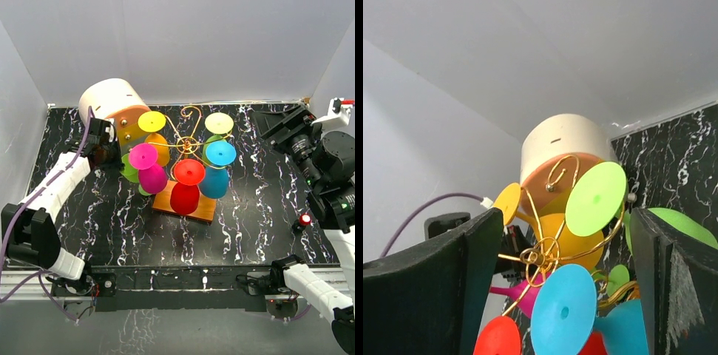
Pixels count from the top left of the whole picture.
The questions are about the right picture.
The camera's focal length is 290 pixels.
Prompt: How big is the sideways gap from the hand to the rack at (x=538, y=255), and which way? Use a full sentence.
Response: Lining my fingers up with the rack at (x=538, y=255) takes a sideways move of 1.5 in to the left.

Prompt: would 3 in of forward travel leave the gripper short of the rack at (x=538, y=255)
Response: No

